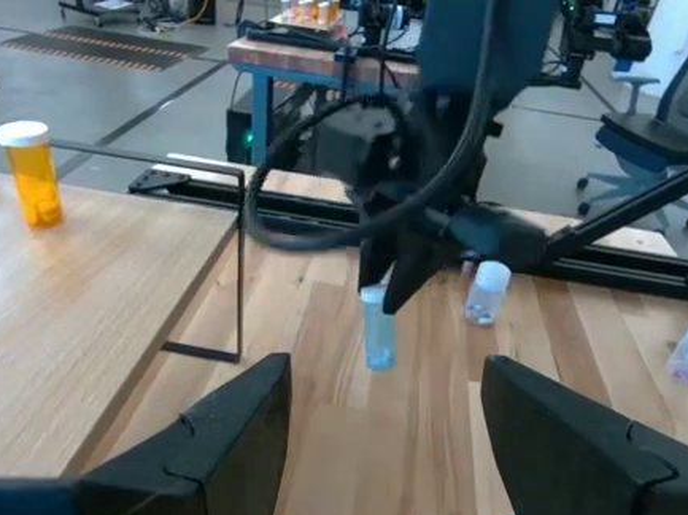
How far is the yellowish bottle seen at <23, 135> from the end effector fingertips? No need to be exact. Say it as you would aloud.
Answer:
Thirty centimetres.
